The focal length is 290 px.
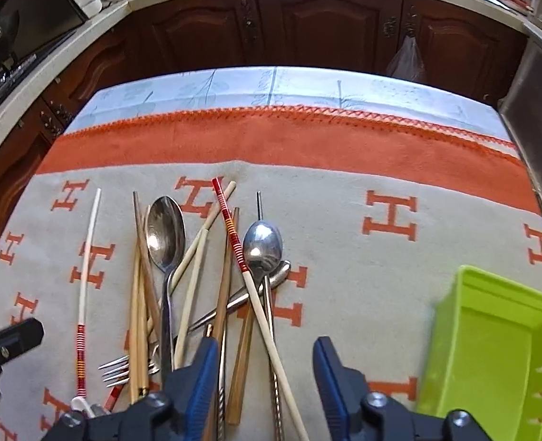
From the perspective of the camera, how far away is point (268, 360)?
17.5cm

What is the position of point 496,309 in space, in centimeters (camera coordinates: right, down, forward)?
(17.0, 5.7, 16.1)

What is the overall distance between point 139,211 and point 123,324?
0.101 metres

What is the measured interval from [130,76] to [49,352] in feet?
2.438

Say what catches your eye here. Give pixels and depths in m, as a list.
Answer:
- lime green tray (501, 359): 0.149 m
- white chopstick (276, 360): 0.163 m
- fork (117, 369): 0.176 m

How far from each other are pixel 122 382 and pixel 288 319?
5.22 inches

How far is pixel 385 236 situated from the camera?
0.215 meters

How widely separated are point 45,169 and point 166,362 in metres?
0.353

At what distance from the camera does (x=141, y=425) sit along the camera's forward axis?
0.057 m

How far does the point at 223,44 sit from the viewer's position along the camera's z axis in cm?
69.9

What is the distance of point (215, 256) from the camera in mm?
220

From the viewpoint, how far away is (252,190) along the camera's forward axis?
0.822 feet

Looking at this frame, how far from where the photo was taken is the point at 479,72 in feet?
1.996

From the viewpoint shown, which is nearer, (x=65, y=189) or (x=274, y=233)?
(x=274, y=233)

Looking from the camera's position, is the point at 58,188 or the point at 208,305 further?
the point at 58,188

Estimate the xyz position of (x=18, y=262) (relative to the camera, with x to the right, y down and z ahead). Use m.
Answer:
(-0.300, 0.034, 0.247)

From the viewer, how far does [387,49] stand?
645 mm

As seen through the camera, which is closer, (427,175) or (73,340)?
(73,340)
